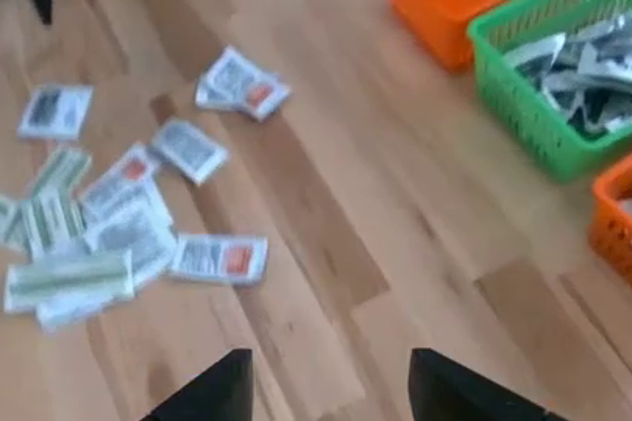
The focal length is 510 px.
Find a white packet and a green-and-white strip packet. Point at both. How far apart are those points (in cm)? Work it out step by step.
White packet: at (56, 109), depth ≈ 41.0 cm
Green-and-white strip packet: at (91, 275), depth ≈ 33.9 cm
Offset in the image plane ≈ 14.8 cm
Depth offset = 41.0 - 33.9 = 7.1 cm
Straight-line distance = √(offset in the image plane² + depth offset²) = √(14.8² + 7.1²) = 16.4 cm
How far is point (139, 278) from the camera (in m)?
0.336
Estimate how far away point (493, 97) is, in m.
0.331
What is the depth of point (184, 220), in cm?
35.1
